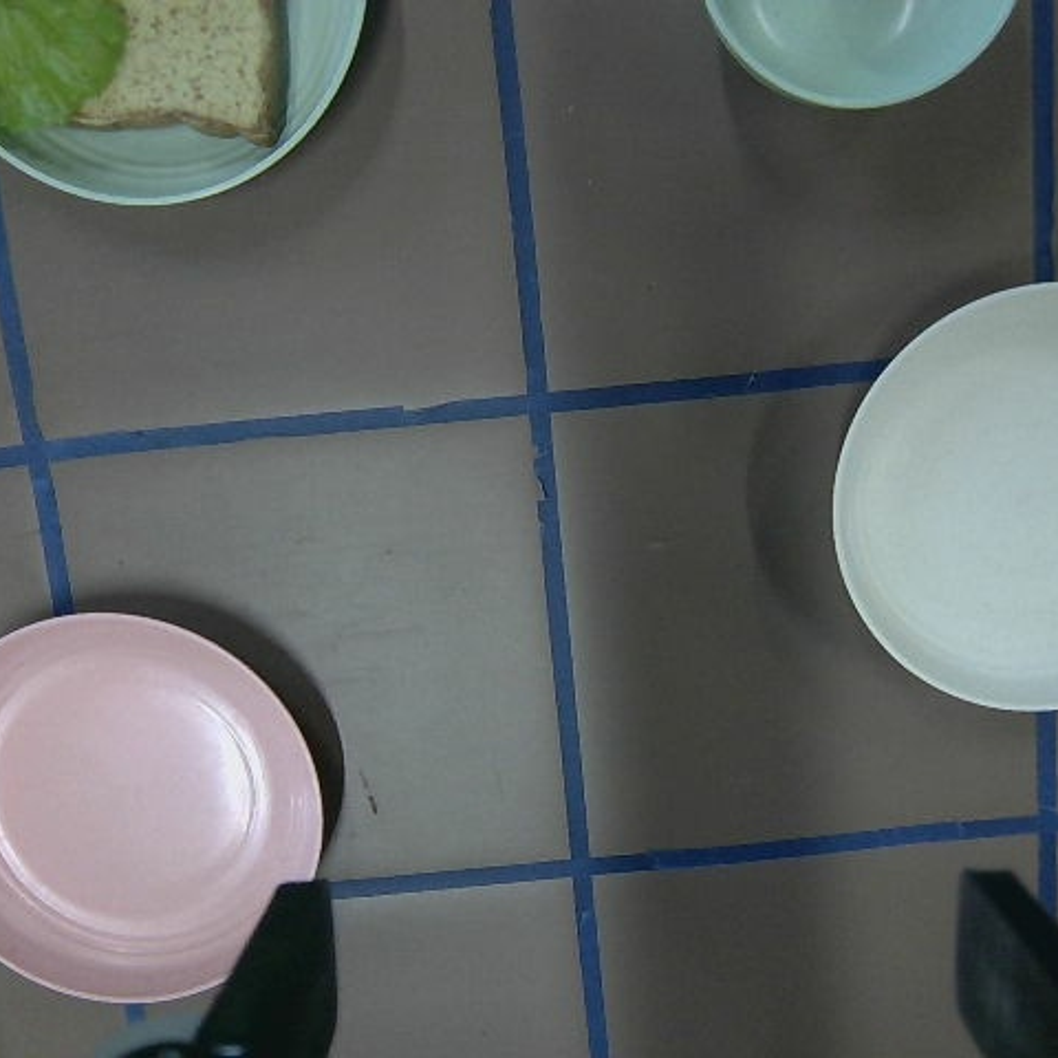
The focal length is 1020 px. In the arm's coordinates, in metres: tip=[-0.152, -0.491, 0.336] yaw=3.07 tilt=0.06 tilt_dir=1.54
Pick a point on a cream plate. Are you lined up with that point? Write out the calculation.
Cream plate: pixel (1048, 499)
Spot straight below the gripper: (582, 532)
Error right in the image ≈ 0.225 m
Error up in the image ≈ 0.014 m
Image right, in the arm's axes = (cos(yaw), sin(yaw)) = (cos(3.07), sin(3.07)) = (-0.997, 0.072)
Image up, in the arm's axes = (-sin(yaw), cos(yaw)) = (-0.072, -0.997)
Move = error right × image right + error up × image up = 0.225 × (-0.997, 0.072) + 0.014 × (-0.072, -0.997) = (-0.225, 0.002) m
Target = tip + move = (-0.152, -0.491) + (-0.225, 0.002) = (-0.377, -0.489) m
Distance to move = √((-0.225)² + 0.002²) = 0.225 m
Lined up (within 0.02 m)? 0.225 ≥ 0.02, so no
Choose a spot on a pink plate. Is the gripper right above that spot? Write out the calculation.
Pink plate: pixel (115, 803)
Spot straight below the gripper: (582, 532)
Error right in the image ≈ -0.243 m
Error up in the image ≈ -0.139 m
Image right, in the arm's axes = (cos(yaw), sin(yaw)) = (cos(3.07), sin(3.07)) = (-0.997, 0.072)
Image up, in the arm's axes = (-sin(yaw), cos(yaw)) = (-0.072, -0.997)
Move = error right × image right + error up × image up = -0.243 × (-0.997, 0.072) + (-0.139) × (-0.072, -0.997) = (0.252, 0.121) m
Target = tip + move = (-0.152, -0.491) + (0.252, 0.121) = (0.100, -0.370) m
Distance to move = √(0.252² + 0.121²) = 0.280 m
Lined up (within 0.02 m)? 0.280 ≥ 0.02, so no
